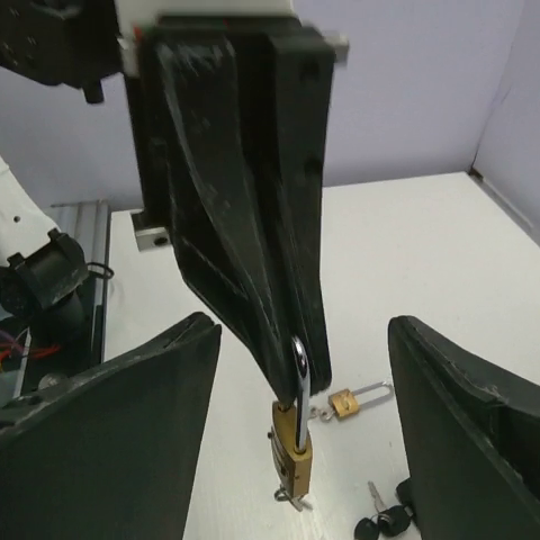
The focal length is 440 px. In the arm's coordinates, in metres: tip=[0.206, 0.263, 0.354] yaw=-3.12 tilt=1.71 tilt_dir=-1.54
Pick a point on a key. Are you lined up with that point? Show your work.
Key: at (366, 523)
Going straight down, the gripper lands at: (301, 332)
Offset right in the picture ≈ 0.076 m
Offset up in the picture ≈ 0.050 m, after correcting for the viewing angle (in raw pixels, the point is below the landing spot)
Picture right, in the arm's axes = (cos(yaw), sin(yaw)) = (cos(-3.12), sin(-3.12)) = (-1.000, -0.022)
Picture up, in the arm's axes = (-sin(yaw), cos(yaw)) = (0.022, -1.000)
Move = offset right * picture right + offset up * picture up = 0.076 * (-1.000, -0.022) + 0.050 * (0.022, -1.000) = (-0.075, -0.052) m
New position = tip + move = (0.206, 0.263) + (-0.075, -0.052) = (0.131, 0.211) m
Length of the move = sqrt((-0.075)^2 + (-0.052)^2) = 0.091 m
Lined up (within 0.02 m)? 0.091 >= 0.02, so no
